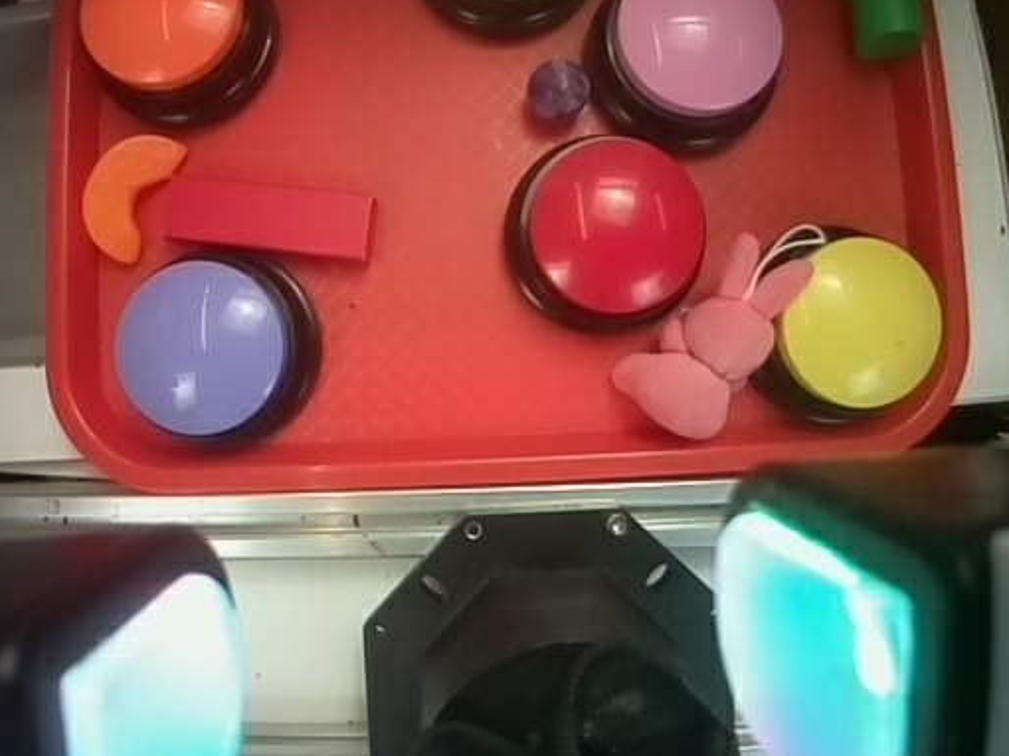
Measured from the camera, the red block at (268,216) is 0.276 m away.
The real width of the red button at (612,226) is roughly 0.084 m.
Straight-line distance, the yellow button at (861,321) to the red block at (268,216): 0.253 m.
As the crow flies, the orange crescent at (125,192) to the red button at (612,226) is 0.211 m.
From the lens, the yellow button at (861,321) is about 0.266 m away.
